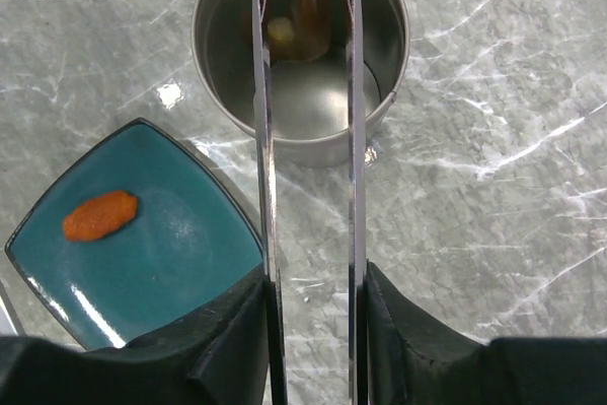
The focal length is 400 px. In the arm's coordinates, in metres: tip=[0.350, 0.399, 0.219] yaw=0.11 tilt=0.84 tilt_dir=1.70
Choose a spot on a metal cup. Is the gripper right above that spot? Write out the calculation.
Metal cup: pixel (309, 89)
Spot straight below the gripper: (334, 233)
Offset right in the image ~ -0.019 m
Offset up in the image ~ 0.119 m
Image right, in the arm's axes = (cos(yaw), sin(yaw)) = (cos(0.11), sin(0.11)) = (0.994, 0.110)
Image up, in the arm's axes = (-sin(yaw), cos(yaw)) = (-0.110, 0.994)
Move = offset right * image right + offset up * image up = -0.019 * (0.994, 0.110) + 0.119 * (-0.110, 0.994) = (-0.032, 0.116) m
Goal = tip + move = (0.350, 0.399) + (-0.032, 0.116) = (0.318, 0.515) m
Distance to move = sqrt((-0.032)**2 + 0.116**2) = 0.120 m
Lined up (within 0.02 m)? 0.120 >= 0.02, so no
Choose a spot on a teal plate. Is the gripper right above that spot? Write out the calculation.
Teal plate: pixel (118, 287)
Spot straight below the gripper: (334, 233)
Offset right in the image ~ -0.190 m
Offset up in the image ~ -0.047 m
Image right, in the arm's axes = (cos(yaw), sin(yaw)) = (cos(0.11), sin(0.11)) = (0.994, 0.110)
Image up, in the arm's axes = (-sin(yaw), cos(yaw)) = (-0.110, 0.994)
Move = offset right * image right + offset up * image up = -0.190 * (0.994, 0.110) + (-0.047) * (-0.110, 0.994) = (-0.184, -0.068) m
Goal = tip + move = (0.350, 0.399) + (-0.184, -0.068) = (0.166, 0.331) m
Distance to move = sqrt((-0.184)**2 + (-0.068)**2) = 0.196 m
Lined up (within 0.02 m)? 0.196 >= 0.02, so no
